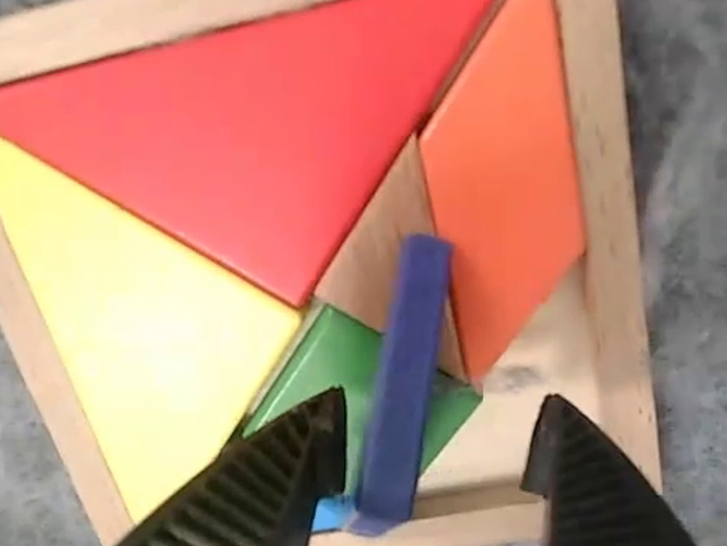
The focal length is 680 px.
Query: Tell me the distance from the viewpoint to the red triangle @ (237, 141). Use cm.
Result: Looks like 11.7 centimeters.
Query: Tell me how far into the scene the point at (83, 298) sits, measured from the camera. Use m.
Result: Somewhere near 0.130 meters.
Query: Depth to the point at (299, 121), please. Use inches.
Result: Depth: 4.5 inches.
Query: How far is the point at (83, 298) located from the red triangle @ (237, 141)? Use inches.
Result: approx 1.7 inches
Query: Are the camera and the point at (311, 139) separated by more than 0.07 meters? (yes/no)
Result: Yes
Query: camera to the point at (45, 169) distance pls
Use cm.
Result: 12.2 centimeters, roughly.
